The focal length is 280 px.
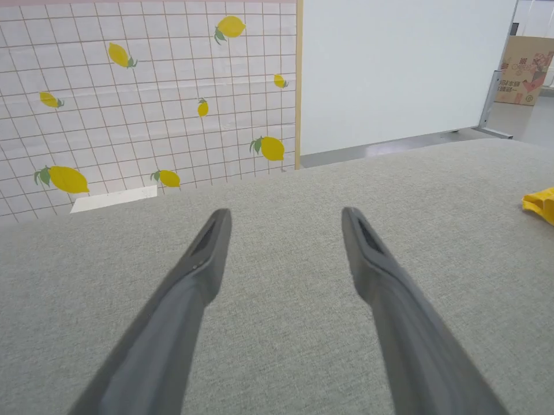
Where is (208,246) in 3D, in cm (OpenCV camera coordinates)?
(-2.1, 1.2, 8.6)

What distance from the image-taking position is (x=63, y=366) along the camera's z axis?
171mm

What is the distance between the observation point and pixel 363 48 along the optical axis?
3.365 ft

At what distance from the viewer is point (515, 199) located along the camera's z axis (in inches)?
12.86

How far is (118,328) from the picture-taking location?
0.627 ft

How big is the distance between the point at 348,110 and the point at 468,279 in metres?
1.033

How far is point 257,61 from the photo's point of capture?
30.07 inches

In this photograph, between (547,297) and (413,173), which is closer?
(547,297)

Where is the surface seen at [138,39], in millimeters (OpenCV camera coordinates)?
(-327, -398, 639)

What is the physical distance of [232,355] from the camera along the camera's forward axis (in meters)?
0.176

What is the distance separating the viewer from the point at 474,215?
0.973 feet

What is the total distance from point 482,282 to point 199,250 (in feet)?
0.767

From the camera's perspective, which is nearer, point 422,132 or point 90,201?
point 90,201

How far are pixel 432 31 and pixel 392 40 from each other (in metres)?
0.201

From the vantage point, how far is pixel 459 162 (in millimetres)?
432

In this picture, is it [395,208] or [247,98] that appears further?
[247,98]

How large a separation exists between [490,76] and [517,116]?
866 mm
